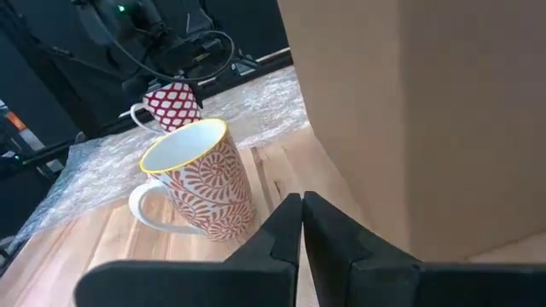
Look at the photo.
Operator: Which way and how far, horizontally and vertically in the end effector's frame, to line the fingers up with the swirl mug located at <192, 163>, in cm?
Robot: It's 7.9 centimeters to the left and 3.0 centimeters down.
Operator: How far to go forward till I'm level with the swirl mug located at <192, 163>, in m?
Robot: Around 0.115 meters to go.
